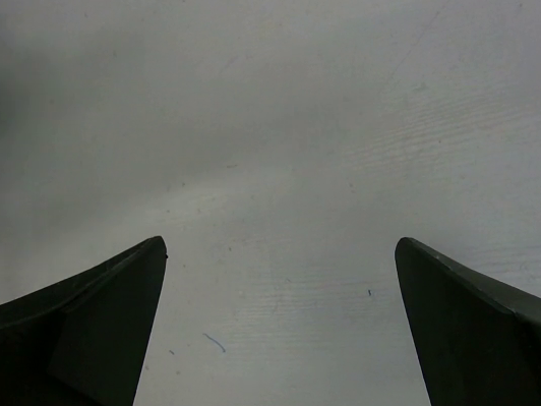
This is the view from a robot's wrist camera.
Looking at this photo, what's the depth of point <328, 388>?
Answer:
Depth: 29.4 cm.
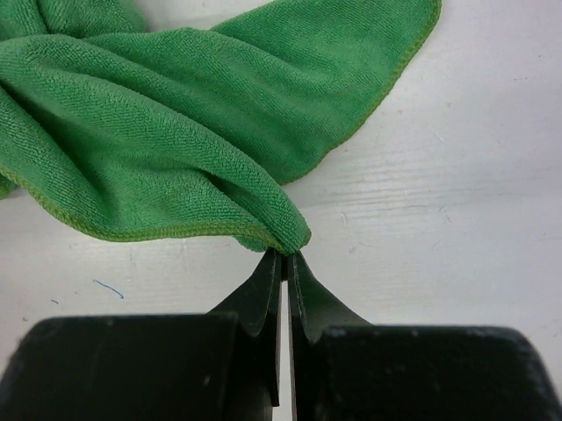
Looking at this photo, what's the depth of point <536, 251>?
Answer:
Depth: 22.4 cm.
